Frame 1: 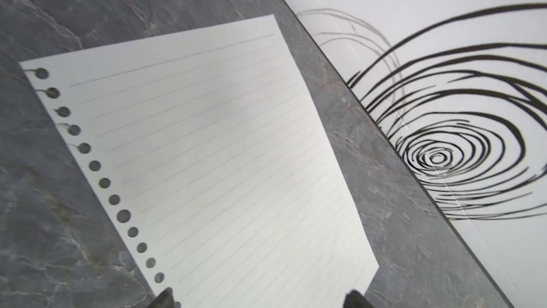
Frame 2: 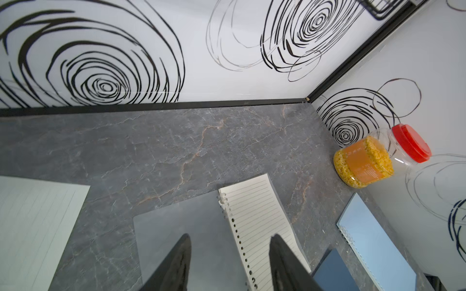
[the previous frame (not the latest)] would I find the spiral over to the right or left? Right
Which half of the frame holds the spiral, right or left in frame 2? Left
